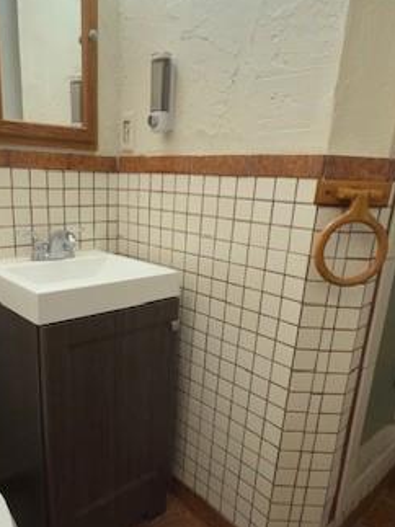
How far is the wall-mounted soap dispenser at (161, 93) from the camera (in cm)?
121.7
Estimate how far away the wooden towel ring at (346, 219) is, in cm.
91.5
